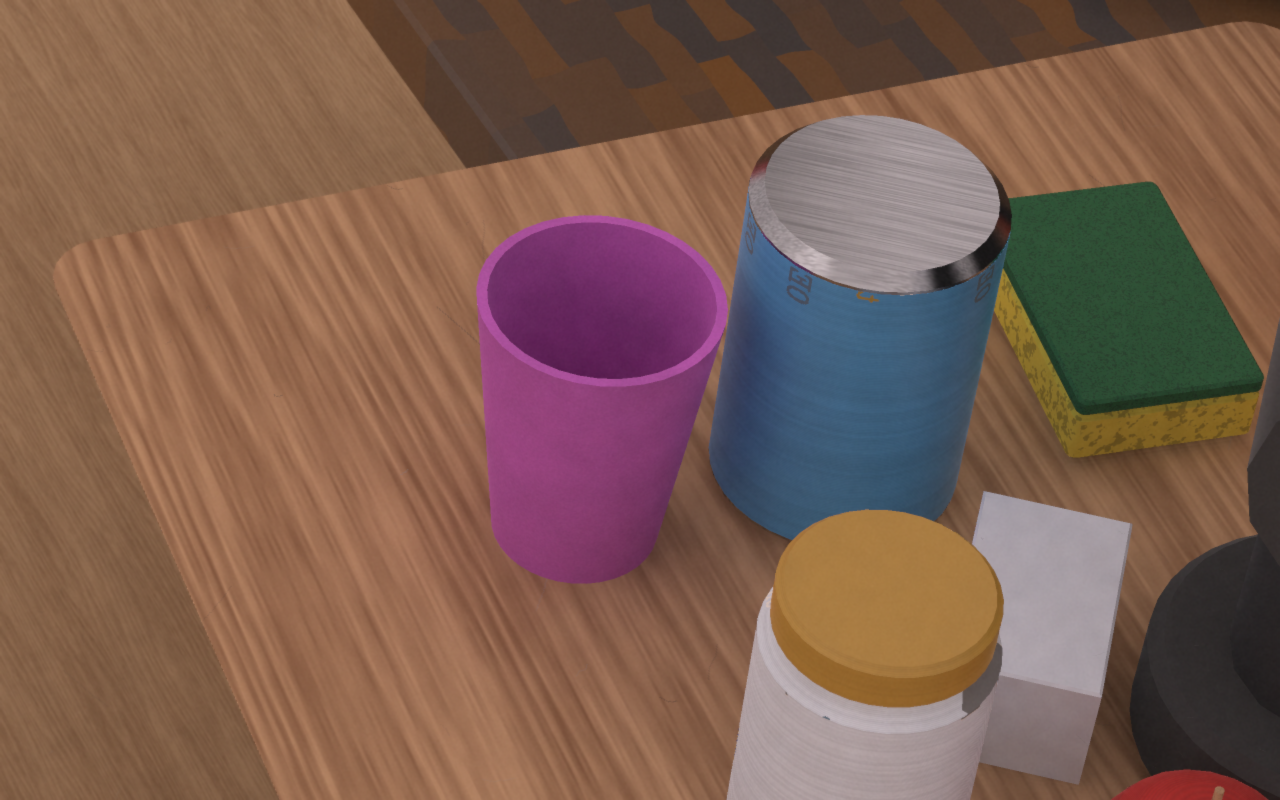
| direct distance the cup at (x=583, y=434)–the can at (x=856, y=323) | 8.1cm |
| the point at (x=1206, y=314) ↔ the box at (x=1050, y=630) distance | 16.1cm |
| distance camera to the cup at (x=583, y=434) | 111.3cm |
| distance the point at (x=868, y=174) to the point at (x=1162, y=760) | 18.2cm |
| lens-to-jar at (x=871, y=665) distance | 100.5cm |
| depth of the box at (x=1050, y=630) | 111.8cm |
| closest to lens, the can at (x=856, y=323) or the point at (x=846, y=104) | the can at (x=856, y=323) |
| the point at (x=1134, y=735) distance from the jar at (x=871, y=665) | 15.8cm |
